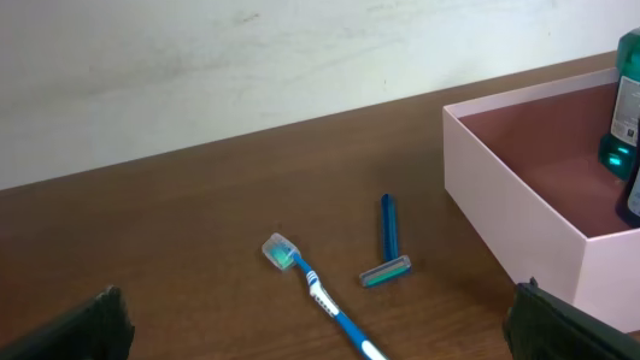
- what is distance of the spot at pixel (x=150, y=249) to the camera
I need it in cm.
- I'd estimate 41.8 cm.
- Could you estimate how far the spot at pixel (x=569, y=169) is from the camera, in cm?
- It's 39.0 cm away.
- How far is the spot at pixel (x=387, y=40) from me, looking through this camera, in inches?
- Looks like 22.7 in.
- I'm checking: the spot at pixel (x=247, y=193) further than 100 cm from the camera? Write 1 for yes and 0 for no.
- 0
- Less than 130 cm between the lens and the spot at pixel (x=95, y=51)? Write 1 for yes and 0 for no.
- 1
